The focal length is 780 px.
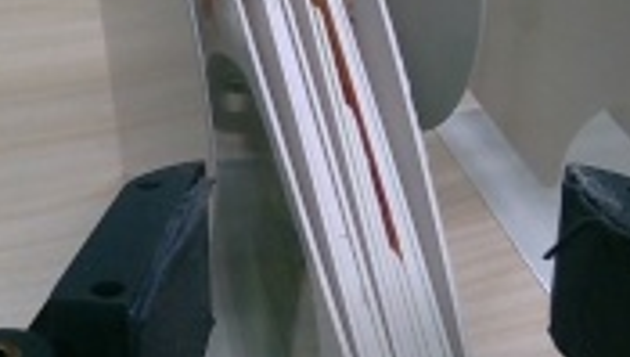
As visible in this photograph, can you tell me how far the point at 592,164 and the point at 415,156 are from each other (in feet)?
0.741

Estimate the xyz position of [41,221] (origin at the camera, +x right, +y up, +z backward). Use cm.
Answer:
(-10.1, -1.6, -28.7)

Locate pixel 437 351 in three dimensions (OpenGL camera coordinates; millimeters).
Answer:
(18, -25, -115)

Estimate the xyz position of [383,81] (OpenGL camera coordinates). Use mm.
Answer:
(13, 19, -151)

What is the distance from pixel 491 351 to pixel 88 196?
15.9 centimetres

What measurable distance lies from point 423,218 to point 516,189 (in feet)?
0.664

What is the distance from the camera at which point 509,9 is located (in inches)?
11.81

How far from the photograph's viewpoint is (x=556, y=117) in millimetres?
284

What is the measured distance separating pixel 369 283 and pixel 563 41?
0.184 m

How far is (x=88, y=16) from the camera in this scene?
14.81 inches

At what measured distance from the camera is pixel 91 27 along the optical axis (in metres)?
0.371

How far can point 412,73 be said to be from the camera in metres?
0.210

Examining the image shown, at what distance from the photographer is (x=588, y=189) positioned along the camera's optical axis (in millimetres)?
101

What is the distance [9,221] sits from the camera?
285 millimetres

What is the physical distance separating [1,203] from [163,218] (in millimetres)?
224

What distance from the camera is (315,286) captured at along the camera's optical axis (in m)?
0.124

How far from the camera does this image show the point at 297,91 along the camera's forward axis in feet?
0.476

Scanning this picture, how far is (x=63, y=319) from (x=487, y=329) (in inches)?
8.67
